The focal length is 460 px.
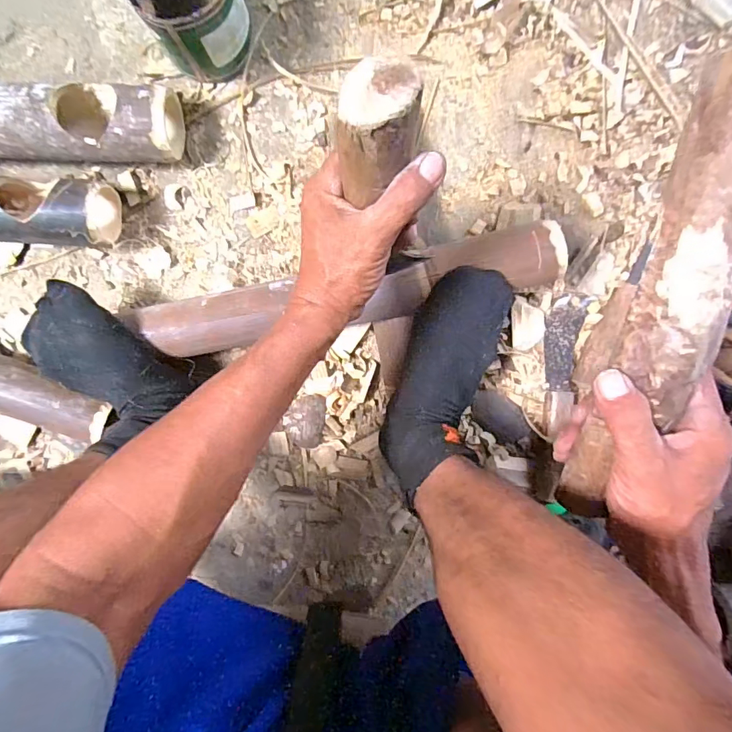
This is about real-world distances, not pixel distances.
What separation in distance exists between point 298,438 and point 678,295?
40.5 centimetres

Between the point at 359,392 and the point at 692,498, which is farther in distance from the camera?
the point at 359,392

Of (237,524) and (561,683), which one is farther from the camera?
(237,524)

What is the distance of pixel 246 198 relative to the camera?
512mm

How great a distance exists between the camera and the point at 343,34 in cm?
49.5

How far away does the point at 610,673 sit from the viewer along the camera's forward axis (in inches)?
7.51

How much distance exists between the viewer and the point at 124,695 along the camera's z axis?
310 millimetres

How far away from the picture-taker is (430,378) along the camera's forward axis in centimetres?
45.5

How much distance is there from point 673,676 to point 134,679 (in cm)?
33.6

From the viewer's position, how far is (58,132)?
43.3cm

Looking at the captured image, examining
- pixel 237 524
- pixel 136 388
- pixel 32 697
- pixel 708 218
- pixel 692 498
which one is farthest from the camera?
pixel 237 524

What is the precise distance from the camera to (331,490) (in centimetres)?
57.5

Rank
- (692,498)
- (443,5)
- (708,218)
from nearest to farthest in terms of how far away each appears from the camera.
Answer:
(708,218)
(692,498)
(443,5)

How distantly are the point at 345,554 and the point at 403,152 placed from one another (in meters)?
0.492

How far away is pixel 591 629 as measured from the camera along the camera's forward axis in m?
0.209

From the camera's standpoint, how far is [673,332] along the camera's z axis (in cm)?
27.8

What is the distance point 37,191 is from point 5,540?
0.379 meters

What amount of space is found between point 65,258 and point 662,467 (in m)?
0.604

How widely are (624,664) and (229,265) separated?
0.485 meters

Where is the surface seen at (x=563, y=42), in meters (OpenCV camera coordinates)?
(0.205, -0.341, 0.501)

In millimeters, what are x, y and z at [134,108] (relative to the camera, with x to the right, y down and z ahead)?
(-225, -249, 428)

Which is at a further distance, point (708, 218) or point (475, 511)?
point (475, 511)

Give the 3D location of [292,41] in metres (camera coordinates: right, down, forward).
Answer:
(-0.082, -0.348, 0.489)
